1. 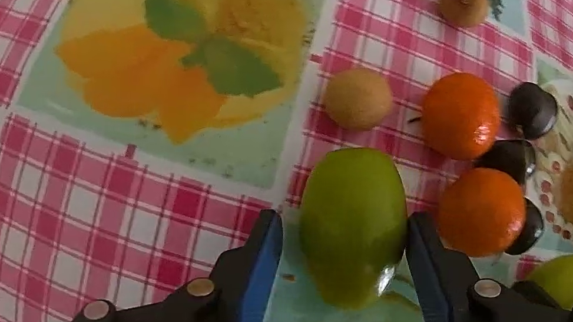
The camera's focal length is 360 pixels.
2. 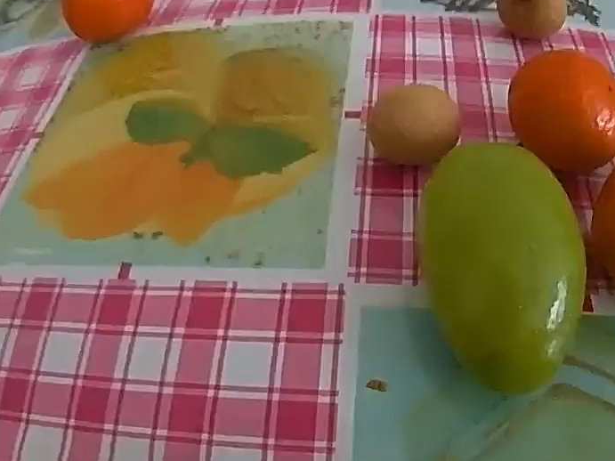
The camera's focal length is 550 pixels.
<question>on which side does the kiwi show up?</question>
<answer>right</answer>
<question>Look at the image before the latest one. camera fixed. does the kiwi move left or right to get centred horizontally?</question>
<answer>left</answer>
